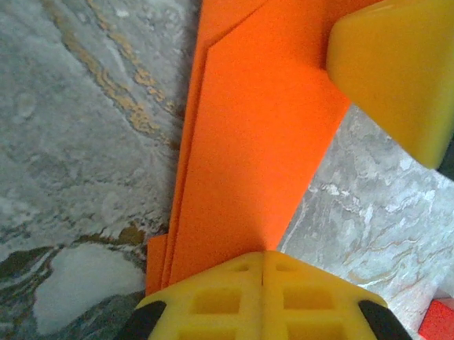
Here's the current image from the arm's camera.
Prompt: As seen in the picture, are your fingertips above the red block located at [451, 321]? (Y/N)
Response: Y.

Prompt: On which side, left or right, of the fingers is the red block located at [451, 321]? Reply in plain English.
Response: To reach the red block located at [451, 321], the hand has to go right.

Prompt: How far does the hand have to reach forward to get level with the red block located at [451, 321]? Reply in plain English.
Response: Along the tool axis, the red block located at [451, 321] sits beyond the tool tip by 76 millimetres.

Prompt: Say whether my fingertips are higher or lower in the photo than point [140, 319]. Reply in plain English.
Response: In the photo, the fingertips appear higher than point [140, 319].

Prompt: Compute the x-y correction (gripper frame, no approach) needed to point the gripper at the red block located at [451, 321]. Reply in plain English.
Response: To line the gripper up with the red block located at [451, 321] in its own frame, it should move 136 millimetres to the right and 128 millimetres down.

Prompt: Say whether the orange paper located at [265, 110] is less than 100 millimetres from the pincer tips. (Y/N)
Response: Y

